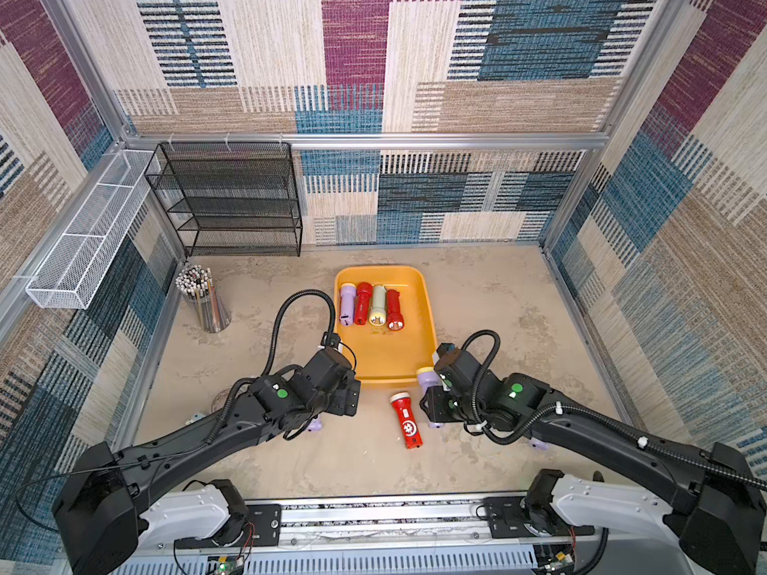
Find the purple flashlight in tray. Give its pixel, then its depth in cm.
(348, 316), 101.3 cm
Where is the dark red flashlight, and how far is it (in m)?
(364, 290), 1.071 m
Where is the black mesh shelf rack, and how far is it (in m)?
(224, 199), 1.114 m
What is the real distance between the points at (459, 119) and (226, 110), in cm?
56.3
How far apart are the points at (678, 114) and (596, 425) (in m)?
0.671
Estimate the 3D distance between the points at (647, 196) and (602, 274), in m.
0.234
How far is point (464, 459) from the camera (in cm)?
82.4
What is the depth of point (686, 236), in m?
0.748
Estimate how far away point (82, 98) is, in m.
0.822
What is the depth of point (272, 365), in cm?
64.7
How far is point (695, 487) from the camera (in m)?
0.415
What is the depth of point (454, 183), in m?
1.098
